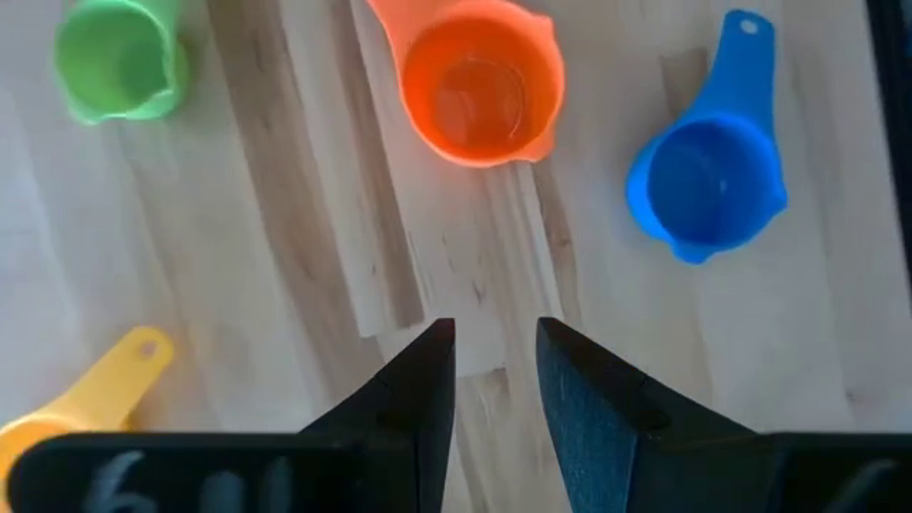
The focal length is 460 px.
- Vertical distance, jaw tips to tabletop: 19 centimetres
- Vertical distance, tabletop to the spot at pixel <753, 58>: 4 centimetres
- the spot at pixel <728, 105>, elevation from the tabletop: 4 centimetres
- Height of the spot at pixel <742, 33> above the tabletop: 3 centimetres
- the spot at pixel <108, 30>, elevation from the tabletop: 2 centimetres
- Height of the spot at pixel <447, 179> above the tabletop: 0 centimetres
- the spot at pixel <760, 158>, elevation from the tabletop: 4 centimetres
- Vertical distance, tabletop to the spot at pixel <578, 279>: 0 centimetres
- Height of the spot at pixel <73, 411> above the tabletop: 4 centimetres
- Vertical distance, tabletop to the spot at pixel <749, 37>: 3 centimetres
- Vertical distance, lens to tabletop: 30 centimetres
